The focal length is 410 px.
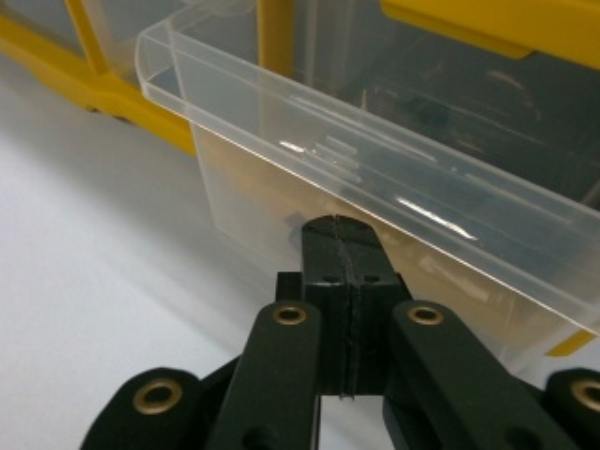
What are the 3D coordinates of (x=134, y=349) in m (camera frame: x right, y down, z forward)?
(-0.063, 0.047, 0.155)

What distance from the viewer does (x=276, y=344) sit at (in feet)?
0.212

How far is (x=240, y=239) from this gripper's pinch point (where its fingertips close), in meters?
0.077

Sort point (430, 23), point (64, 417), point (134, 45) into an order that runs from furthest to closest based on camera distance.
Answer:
point (134, 45), point (64, 417), point (430, 23)

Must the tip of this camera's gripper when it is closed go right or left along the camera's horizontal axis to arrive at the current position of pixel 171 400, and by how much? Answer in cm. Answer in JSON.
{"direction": "left", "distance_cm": 2.6}

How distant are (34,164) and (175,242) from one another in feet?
0.323

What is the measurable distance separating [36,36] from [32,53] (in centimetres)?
1.6

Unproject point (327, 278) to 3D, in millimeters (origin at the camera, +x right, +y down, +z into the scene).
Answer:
(5, 10, 80)

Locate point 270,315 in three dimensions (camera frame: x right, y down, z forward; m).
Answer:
(-0.005, 0.016, 0.072)

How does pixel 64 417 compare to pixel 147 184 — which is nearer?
pixel 64 417

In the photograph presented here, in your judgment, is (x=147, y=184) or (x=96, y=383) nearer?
(x=96, y=383)

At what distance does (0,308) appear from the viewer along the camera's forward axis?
0.164 metres

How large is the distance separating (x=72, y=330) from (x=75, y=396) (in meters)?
0.026

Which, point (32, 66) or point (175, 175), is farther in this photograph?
point (32, 66)

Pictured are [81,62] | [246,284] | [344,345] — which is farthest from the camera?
[81,62]

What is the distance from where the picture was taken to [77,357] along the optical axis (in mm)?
152

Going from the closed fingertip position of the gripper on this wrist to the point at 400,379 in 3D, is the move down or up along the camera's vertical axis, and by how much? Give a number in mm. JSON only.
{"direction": "down", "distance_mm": 19}

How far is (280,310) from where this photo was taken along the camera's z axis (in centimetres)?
7.4

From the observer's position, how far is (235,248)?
0.184 meters

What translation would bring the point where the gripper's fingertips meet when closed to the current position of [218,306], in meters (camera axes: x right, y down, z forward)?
(-0.042, 0.027, 0.054)

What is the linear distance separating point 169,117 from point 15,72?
0.148 metres

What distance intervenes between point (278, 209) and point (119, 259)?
0.088 metres

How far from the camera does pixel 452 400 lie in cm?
5.2

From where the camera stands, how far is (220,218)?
0.181m

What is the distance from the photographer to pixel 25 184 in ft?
0.678

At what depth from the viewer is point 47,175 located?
0.211 metres

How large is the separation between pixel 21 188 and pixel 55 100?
0.075 m
